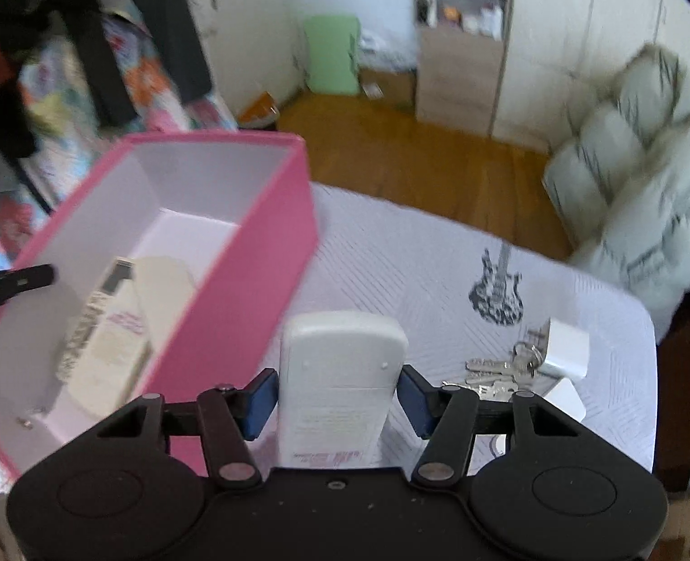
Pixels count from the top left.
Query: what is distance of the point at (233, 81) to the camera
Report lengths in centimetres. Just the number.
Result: 153.2
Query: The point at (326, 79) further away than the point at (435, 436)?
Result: Yes
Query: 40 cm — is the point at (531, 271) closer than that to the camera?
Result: Yes
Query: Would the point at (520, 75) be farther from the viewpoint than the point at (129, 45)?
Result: Yes
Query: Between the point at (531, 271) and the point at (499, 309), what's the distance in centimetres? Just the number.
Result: 5.9
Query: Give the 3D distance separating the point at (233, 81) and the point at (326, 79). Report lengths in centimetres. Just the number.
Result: 79.3
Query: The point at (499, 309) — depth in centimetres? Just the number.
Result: 26.1
